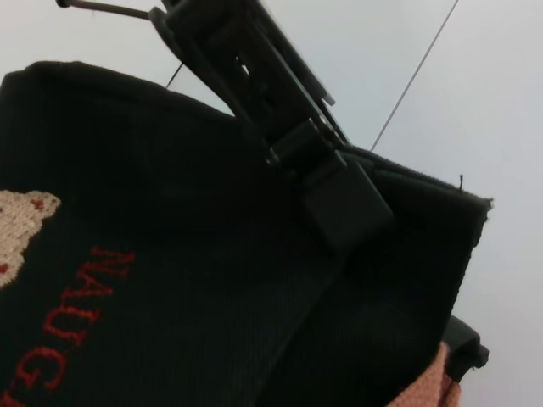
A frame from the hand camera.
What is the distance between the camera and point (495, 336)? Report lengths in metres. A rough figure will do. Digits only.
0.45

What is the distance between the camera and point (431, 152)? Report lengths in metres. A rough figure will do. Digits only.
0.54

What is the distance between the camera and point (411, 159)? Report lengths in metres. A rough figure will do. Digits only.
0.55

